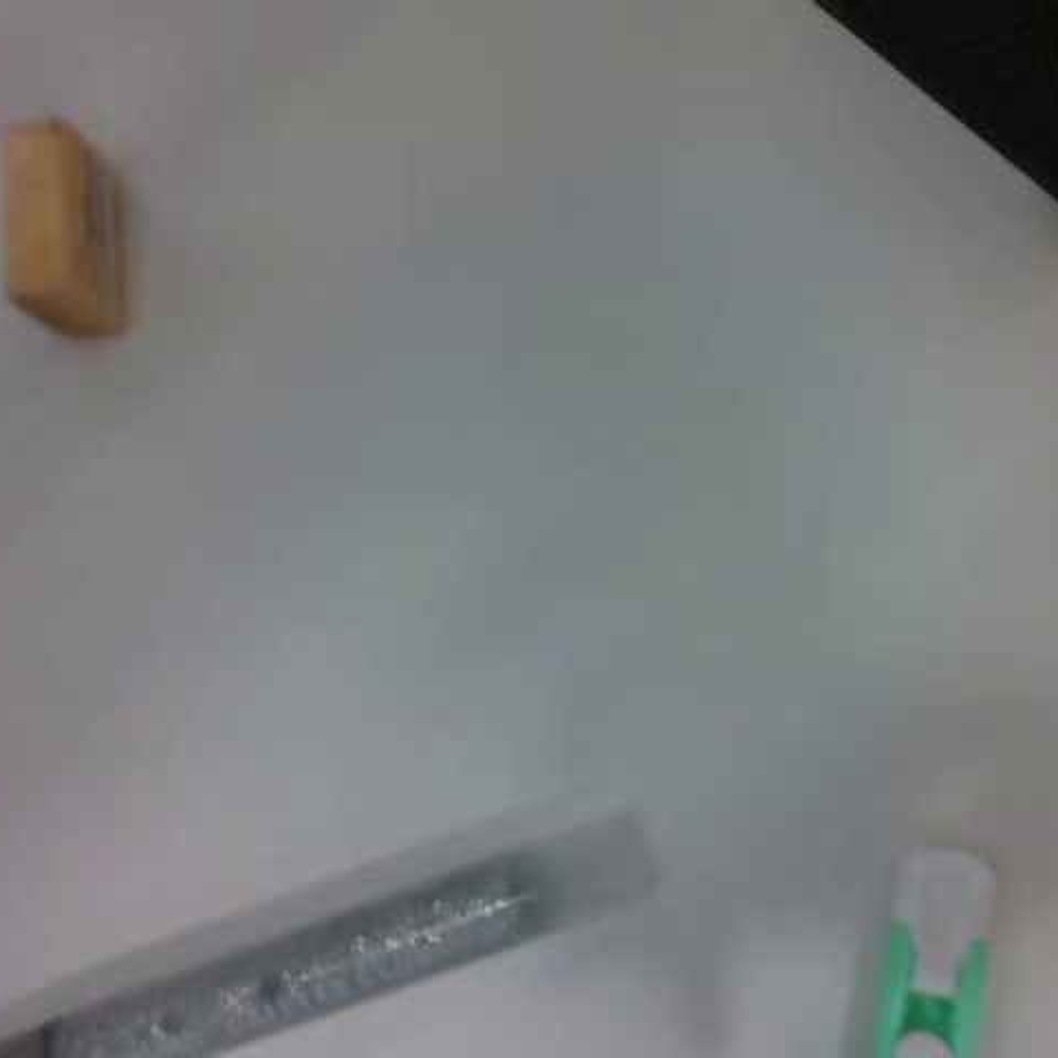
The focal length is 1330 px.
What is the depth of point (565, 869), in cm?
22.0
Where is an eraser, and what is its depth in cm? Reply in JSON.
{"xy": [69, 228], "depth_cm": 22.5}
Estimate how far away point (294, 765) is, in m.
0.227
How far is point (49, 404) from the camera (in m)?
0.243
